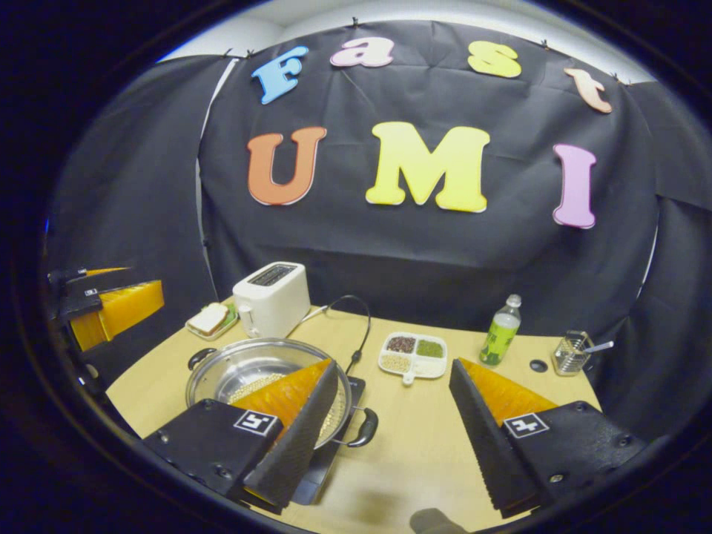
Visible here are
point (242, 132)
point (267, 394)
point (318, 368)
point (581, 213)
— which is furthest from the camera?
point (242, 132)

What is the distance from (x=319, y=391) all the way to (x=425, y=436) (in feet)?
1.180

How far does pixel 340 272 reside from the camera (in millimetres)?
767

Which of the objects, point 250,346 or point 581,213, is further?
point 581,213

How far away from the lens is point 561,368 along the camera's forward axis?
1.206 feet

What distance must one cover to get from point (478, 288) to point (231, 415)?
740mm

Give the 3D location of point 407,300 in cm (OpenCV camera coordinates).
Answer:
(16.5, 12.2, 74.6)

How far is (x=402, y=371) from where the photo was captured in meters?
0.466

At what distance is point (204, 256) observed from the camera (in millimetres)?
825

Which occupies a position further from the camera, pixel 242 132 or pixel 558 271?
pixel 242 132

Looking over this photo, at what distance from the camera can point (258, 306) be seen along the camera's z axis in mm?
511

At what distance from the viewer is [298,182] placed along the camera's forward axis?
0.683 meters

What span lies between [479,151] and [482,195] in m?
0.154

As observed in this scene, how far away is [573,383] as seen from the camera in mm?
330

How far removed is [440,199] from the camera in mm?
628

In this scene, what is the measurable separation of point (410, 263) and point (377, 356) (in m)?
0.330

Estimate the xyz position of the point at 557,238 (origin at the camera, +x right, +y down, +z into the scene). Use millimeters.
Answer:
(612, -108, 531)

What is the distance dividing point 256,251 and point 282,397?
80.0cm

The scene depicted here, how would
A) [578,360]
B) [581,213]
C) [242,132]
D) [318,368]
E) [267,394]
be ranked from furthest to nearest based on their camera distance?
[242,132] > [581,213] > [578,360] > [318,368] > [267,394]

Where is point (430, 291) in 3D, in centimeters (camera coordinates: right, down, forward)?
(23.4, 8.7, 71.6)

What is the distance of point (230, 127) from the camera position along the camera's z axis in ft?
2.163

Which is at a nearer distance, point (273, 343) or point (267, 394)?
point (267, 394)

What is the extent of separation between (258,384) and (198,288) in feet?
2.011
